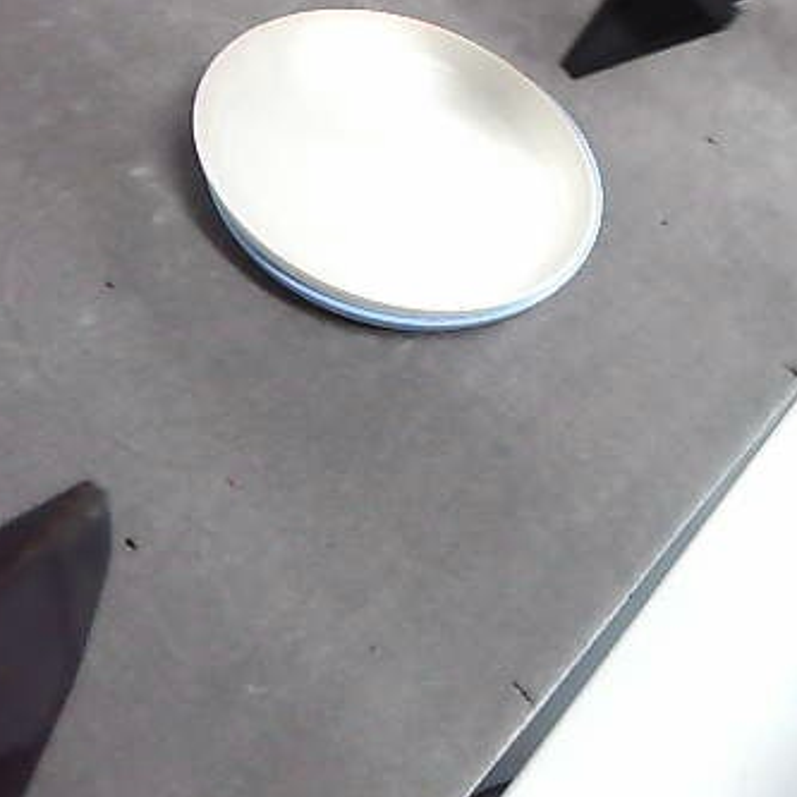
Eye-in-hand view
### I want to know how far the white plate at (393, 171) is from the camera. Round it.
approximately 55 cm

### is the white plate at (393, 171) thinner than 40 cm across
yes

